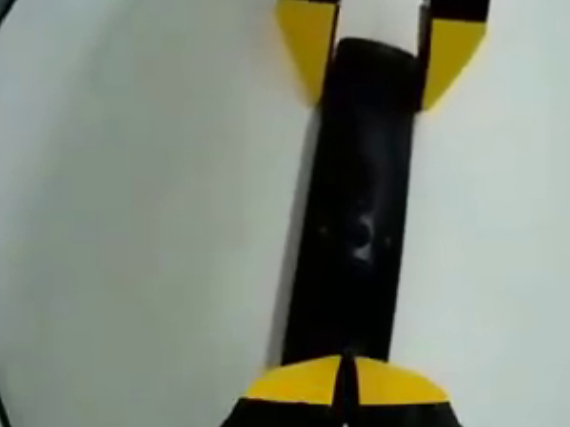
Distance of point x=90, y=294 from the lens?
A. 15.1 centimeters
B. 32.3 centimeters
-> A
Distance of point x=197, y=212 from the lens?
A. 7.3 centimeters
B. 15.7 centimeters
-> B
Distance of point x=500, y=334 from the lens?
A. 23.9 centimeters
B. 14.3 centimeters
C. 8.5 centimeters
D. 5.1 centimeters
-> B
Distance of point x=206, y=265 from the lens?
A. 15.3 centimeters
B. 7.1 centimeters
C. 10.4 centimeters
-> A
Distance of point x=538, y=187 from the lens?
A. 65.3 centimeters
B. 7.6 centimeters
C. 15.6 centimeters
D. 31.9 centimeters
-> C
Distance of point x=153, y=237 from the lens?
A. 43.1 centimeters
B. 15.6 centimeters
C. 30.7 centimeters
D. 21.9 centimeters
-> B
